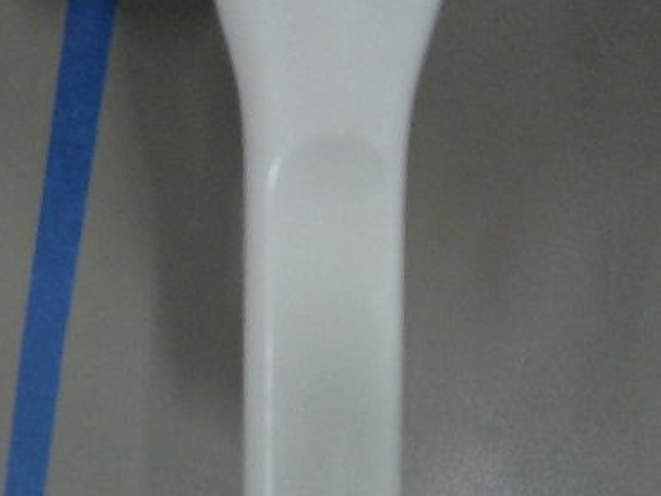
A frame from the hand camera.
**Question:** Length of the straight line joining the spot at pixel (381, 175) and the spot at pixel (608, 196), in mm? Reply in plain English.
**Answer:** The vector from the spot at pixel (381, 175) to the spot at pixel (608, 196) has a length of 77mm.

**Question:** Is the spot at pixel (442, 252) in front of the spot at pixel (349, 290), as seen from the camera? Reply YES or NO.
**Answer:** NO

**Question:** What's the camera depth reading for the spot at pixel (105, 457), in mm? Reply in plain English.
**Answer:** The distance between the lens and the spot at pixel (105, 457) is 193mm.

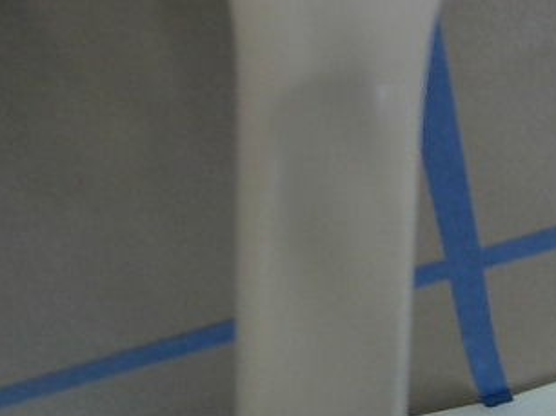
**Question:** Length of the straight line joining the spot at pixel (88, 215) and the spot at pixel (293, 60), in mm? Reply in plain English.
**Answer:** The vector from the spot at pixel (88, 215) to the spot at pixel (293, 60) has a length of 111mm.

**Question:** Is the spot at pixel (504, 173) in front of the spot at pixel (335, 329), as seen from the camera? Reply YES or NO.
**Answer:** NO

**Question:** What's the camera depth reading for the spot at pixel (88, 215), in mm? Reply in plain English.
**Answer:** The distance between the lens and the spot at pixel (88, 215) is 207mm.

